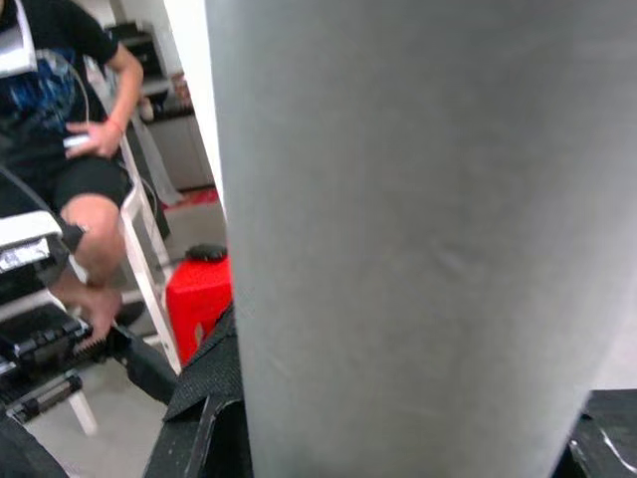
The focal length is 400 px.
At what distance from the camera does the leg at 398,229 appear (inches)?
1.7 inches.
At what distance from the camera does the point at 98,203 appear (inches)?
31.7 inches.
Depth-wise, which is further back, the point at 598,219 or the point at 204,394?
The point at 204,394.
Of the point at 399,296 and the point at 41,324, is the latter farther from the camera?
Yes.
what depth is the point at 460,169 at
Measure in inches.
1.6 inches.
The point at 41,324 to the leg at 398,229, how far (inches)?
8.8 inches.
